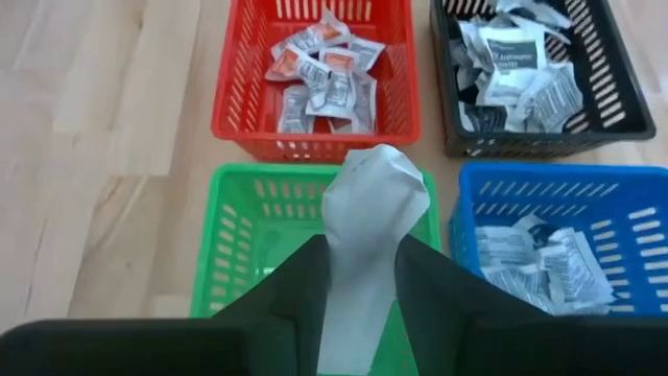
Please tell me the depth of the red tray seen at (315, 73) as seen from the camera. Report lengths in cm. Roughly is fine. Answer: 24 cm.
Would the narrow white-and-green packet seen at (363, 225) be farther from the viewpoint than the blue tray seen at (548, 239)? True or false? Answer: False.
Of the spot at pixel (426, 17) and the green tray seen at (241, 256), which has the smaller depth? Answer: The green tray seen at (241, 256).
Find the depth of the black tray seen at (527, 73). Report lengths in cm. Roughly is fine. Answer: 22 cm.
